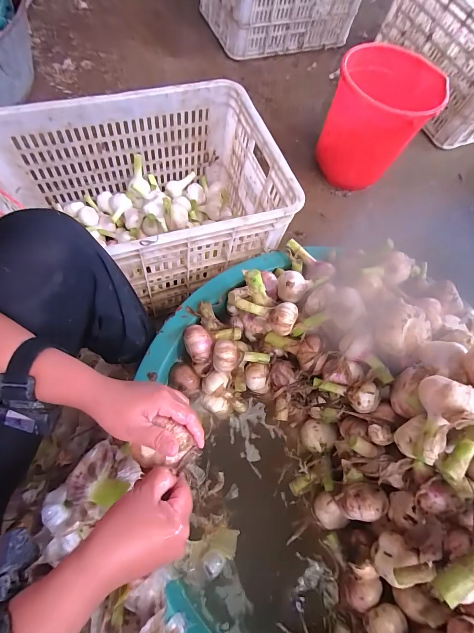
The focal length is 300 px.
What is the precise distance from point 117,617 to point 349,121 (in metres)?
1.145

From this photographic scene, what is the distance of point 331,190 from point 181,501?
3.186ft

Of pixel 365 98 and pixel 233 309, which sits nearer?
pixel 233 309

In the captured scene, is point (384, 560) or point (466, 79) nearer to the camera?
point (384, 560)

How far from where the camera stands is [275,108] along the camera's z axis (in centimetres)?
132.0

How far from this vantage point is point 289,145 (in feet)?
3.492

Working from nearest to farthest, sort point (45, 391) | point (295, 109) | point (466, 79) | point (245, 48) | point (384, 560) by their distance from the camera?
point (45, 391) → point (384, 560) → point (466, 79) → point (245, 48) → point (295, 109)

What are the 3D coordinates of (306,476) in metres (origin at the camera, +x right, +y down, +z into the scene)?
(0.111, 0.261, 0.493)

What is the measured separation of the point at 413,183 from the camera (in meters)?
1.134

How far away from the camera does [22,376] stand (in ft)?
0.952

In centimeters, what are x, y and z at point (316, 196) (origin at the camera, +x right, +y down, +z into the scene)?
(23.9, -36.2, 96.6)

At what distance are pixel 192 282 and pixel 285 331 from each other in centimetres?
29.1

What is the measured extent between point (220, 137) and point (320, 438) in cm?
70.3

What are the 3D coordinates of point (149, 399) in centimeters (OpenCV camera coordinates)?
(-9.3, 8.8, 31.1)

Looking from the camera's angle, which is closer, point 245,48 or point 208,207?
point 208,207

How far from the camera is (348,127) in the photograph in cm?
87.7

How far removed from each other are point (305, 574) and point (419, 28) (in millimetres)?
1592

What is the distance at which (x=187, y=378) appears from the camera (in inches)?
19.70

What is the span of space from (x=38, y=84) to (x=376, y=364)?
132.1cm

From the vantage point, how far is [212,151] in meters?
0.800

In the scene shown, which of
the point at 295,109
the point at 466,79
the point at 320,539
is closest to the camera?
the point at 320,539

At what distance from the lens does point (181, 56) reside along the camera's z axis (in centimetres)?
128.3

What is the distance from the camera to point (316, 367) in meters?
0.450
